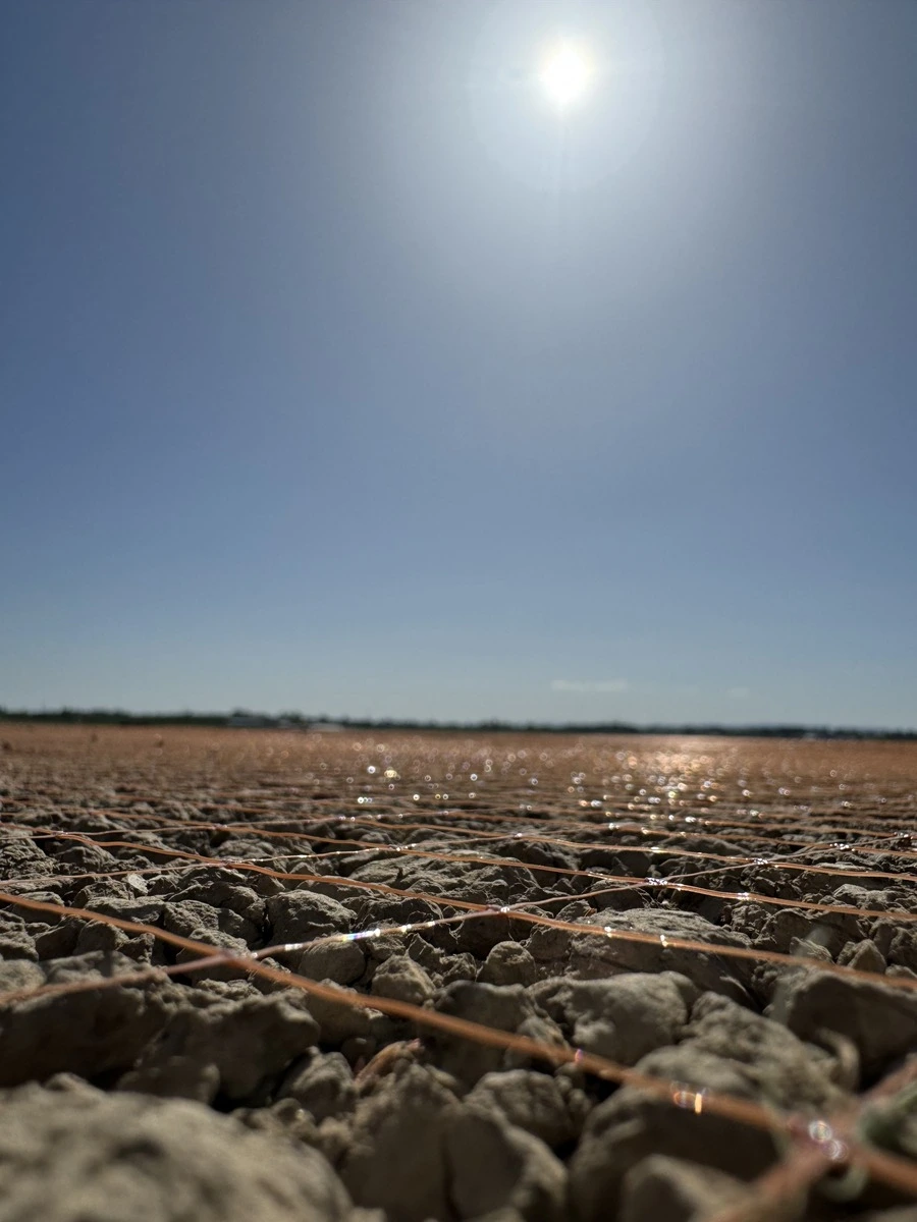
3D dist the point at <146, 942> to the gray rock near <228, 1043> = 8.2 cm
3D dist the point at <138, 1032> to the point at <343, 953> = 7.8 cm
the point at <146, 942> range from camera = 29.2 cm
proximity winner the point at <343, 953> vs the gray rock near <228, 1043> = the gray rock near <228, 1043>
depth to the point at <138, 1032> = 22.8 cm
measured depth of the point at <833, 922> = 31.5 cm
